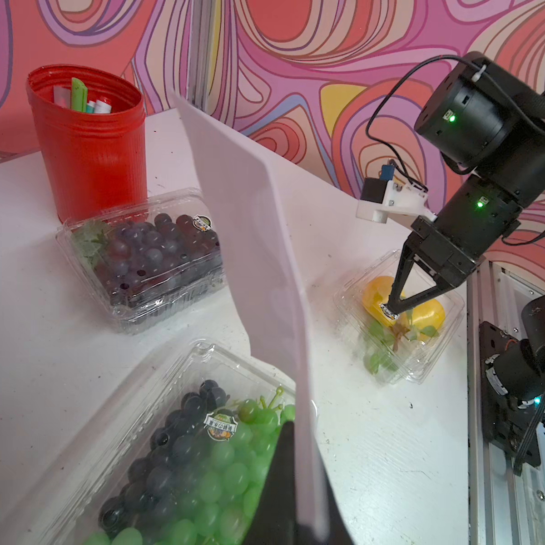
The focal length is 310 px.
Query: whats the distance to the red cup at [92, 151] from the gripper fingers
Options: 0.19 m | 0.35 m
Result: 0.35 m
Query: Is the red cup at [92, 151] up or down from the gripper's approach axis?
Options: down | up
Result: up
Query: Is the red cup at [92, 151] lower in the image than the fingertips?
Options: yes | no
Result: no
